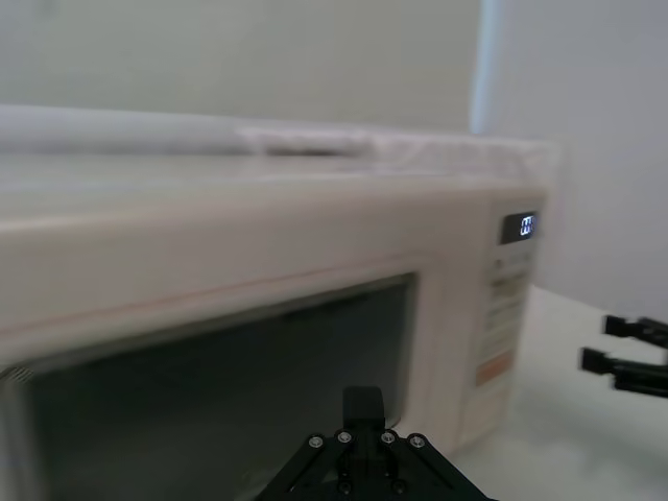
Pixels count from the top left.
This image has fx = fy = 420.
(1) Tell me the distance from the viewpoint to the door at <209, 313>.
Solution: It's 18.9 cm away.
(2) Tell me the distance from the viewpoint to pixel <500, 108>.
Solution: It's 95.4 cm away.
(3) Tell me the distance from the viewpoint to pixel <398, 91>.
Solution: It's 80.9 cm away.
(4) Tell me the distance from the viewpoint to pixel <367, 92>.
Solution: It's 76.2 cm away.
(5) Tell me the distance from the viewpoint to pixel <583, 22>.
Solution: It's 80.3 cm away.
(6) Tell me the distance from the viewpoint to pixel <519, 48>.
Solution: It's 90.4 cm away.
